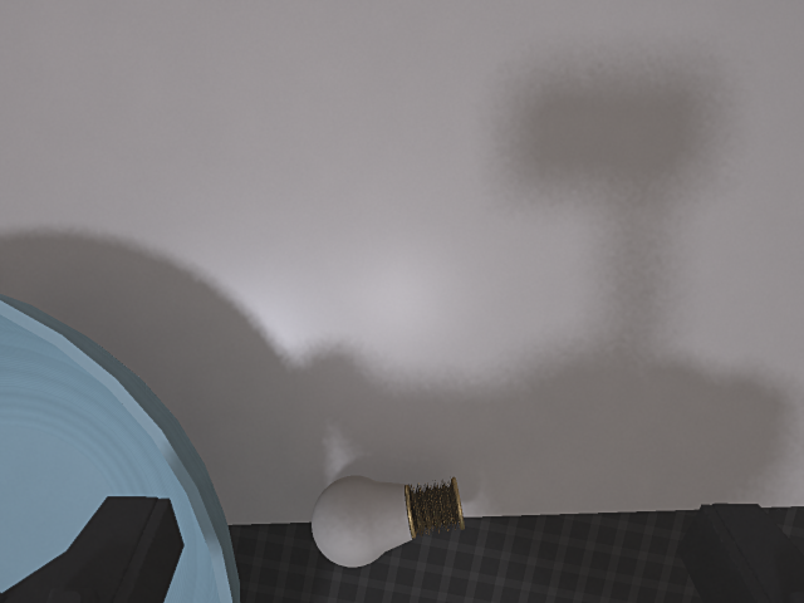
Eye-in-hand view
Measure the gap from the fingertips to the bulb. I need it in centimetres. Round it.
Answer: My estimate: 6 centimetres.
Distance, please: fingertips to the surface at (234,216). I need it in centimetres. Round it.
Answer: Distance is 12 centimetres.
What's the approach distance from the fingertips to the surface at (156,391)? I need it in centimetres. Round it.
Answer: Approximately 7 centimetres.
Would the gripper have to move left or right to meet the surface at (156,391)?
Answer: left
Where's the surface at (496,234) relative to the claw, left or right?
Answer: Confirmed: right.
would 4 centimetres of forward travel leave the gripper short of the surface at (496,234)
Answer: yes
